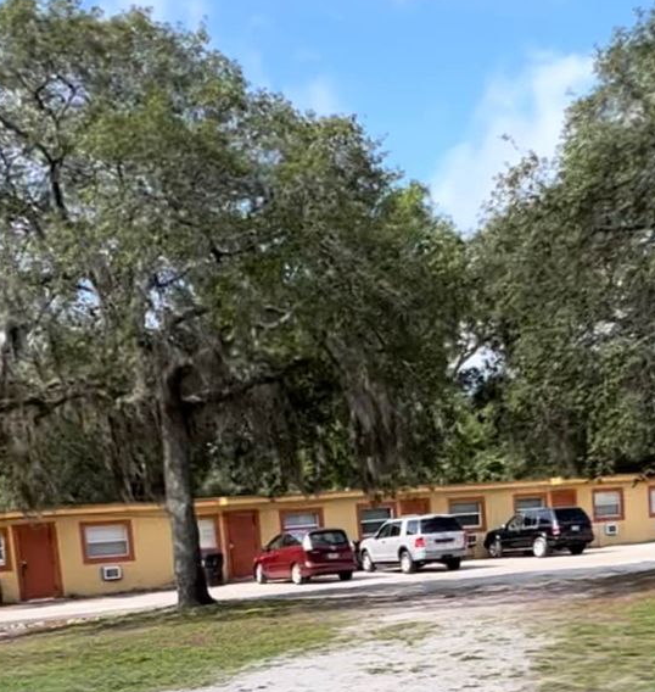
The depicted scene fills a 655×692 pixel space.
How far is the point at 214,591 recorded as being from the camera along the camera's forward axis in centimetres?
3103

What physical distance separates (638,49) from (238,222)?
253 inches

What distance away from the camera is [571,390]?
18.2 meters

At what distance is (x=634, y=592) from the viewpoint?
750 inches

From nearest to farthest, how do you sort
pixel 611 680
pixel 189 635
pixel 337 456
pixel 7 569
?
1. pixel 611 680
2. pixel 189 635
3. pixel 337 456
4. pixel 7 569

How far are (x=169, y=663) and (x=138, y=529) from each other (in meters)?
21.0

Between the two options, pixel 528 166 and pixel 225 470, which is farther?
pixel 225 470

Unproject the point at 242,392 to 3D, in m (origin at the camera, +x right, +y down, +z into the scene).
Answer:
(-1.52, 0.85, 21.00)

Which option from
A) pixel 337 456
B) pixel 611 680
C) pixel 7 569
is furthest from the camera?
pixel 7 569

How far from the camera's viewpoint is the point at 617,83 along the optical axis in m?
16.9

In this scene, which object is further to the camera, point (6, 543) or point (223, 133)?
point (6, 543)

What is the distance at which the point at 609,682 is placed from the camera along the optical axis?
961cm

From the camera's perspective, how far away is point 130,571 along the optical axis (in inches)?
1324

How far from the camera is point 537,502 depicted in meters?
40.9

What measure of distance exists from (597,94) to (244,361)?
7.29 meters

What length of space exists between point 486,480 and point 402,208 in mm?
24479

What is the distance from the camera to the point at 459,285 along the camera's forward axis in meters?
19.7

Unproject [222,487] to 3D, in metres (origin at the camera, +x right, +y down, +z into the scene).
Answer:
(-3.36, 4.55, 37.25)

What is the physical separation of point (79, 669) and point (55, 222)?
7.11 metres

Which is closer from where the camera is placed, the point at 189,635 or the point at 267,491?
the point at 189,635

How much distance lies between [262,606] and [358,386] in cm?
530

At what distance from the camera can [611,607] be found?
16819 mm

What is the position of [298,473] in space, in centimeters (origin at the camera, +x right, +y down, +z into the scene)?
(-55, 247, 2246)
